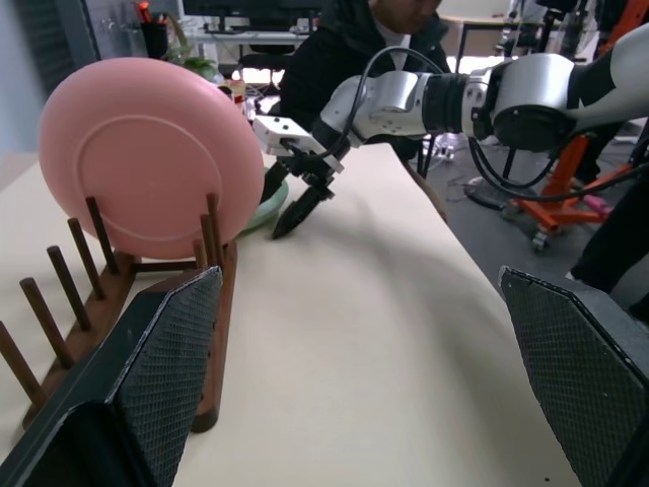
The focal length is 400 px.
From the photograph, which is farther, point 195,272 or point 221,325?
point 221,325

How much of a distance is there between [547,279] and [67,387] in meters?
0.090

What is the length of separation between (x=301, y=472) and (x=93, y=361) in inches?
8.59

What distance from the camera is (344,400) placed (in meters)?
0.287

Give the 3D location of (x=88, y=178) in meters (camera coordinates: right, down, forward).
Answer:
(-0.196, -0.057, 0.330)

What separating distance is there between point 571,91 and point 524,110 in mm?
37

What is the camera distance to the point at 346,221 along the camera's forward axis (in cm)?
50.9

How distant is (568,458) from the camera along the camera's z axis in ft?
0.247

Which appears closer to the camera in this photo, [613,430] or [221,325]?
[613,430]

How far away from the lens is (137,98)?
0.985ft

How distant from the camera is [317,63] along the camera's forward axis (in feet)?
3.419

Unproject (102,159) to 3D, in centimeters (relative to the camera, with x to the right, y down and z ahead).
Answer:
(-18.0, -7.1, 32.3)

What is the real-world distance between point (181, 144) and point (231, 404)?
8.07 inches

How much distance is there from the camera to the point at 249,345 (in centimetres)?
32.9

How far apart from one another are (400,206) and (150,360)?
1.662 feet

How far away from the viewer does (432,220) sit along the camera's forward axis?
518 mm

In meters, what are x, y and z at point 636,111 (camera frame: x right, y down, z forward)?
(0.236, -0.103, 0.299)

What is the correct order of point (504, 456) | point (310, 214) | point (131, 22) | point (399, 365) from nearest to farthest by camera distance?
point (504, 456) < point (399, 365) < point (310, 214) < point (131, 22)

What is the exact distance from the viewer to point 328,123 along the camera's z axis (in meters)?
0.452

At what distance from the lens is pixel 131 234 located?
0.363 m

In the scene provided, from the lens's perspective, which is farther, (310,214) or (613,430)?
(310,214)

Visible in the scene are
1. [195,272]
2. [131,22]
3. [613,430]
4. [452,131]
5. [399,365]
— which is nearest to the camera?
[613,430]

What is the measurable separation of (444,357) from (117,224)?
0.305 metres
